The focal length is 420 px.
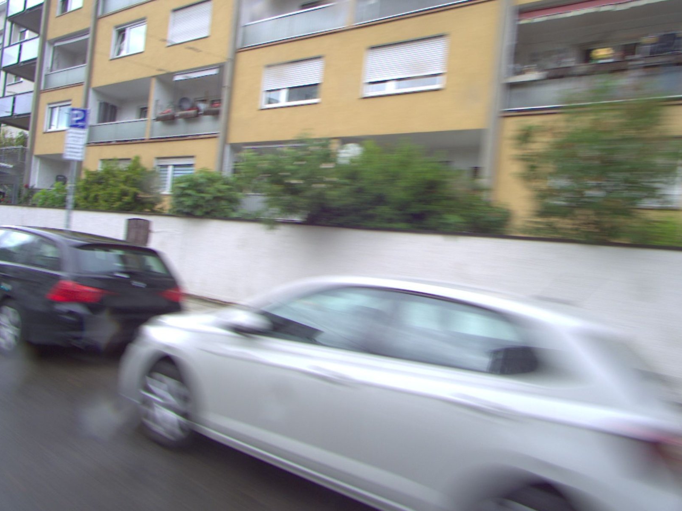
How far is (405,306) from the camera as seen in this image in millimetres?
2396

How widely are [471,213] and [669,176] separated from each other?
4.04 meters

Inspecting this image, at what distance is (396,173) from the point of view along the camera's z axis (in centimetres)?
792

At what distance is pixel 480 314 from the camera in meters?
2.33

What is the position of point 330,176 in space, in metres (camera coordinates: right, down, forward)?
(-0.17, -1.30, 7.22)

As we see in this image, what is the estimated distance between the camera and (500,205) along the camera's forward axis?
9.71 metres

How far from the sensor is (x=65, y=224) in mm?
13733

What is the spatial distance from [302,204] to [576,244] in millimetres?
4412

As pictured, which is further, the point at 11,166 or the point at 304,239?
the point at 11,166

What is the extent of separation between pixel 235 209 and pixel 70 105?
12.7ft

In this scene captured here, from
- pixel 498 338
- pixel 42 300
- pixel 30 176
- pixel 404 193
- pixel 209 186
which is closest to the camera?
pixel 498 338

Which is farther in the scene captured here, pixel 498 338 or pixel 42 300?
pixel 42 300

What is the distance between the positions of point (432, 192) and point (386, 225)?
39.9 inches

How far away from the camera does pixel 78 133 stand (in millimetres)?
9131

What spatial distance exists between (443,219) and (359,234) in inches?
62.3

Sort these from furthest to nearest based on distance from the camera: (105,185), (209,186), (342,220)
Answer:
(105,185) > (209,186) > (342,220)

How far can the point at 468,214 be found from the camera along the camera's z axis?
8.19 m

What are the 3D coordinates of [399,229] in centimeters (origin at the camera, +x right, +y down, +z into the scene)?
(107, -45, 754)

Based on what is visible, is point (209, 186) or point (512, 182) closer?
point (512, 182)

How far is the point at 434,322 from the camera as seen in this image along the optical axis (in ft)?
11.2

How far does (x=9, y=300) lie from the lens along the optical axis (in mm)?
4790

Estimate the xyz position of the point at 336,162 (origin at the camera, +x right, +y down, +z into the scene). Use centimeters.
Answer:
(-6, -155, 732)

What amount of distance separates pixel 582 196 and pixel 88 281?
248 inches
